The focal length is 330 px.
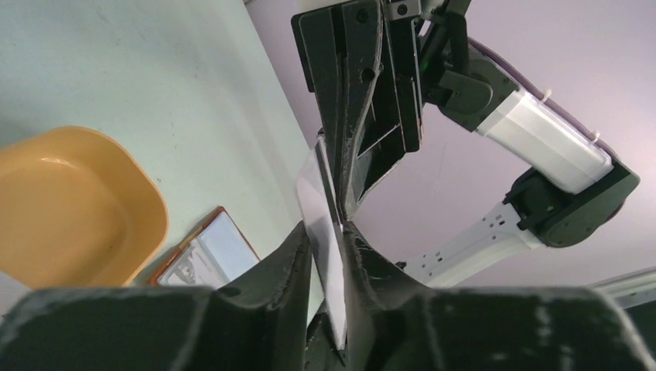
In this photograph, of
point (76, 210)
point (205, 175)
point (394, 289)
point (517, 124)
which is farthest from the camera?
point (205, 175)

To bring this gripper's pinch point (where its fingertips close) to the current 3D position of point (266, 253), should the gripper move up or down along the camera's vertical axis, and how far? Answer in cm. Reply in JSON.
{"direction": "down", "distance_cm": 7.3}

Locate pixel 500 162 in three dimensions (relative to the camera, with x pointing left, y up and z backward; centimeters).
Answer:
(-41.0, 5.8, -79.1)

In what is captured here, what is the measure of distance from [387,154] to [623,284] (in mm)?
859

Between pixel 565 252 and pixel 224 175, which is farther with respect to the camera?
pixel 565 252

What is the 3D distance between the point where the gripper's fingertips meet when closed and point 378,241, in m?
0.772

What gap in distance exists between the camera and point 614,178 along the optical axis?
367 mm

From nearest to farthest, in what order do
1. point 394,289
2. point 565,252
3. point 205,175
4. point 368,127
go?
1. point 394,289
2. point 368,127
3. point 205,175
4. point 565,252

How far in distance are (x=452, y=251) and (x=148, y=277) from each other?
408 mm

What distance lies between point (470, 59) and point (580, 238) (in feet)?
0.964

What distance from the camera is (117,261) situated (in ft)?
0.803

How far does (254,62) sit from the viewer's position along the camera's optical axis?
2.356 ft

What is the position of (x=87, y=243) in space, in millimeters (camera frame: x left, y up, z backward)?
(174, -40, -236)

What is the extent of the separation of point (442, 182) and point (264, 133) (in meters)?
0.468

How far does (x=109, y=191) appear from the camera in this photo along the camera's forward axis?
0.260m

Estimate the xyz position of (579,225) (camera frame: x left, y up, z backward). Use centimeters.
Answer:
(-30.6, -4.7, -40.3)

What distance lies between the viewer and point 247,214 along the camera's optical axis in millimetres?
451

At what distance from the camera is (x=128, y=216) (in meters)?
0.262

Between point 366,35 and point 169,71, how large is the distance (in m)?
0.329

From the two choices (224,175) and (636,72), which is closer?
(224,175)

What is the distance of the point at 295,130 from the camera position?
0.778 metres

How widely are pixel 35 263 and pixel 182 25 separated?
0.411 meters

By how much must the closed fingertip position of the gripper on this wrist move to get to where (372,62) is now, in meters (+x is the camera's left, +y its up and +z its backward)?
(-0.025, 0.087, -0.035)

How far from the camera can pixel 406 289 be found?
0.075 meters

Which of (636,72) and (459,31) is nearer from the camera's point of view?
(459,31)

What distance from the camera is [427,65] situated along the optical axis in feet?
0.946

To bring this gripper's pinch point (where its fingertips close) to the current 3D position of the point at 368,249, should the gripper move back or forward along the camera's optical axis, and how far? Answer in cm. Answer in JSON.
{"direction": "back", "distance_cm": 4.3}
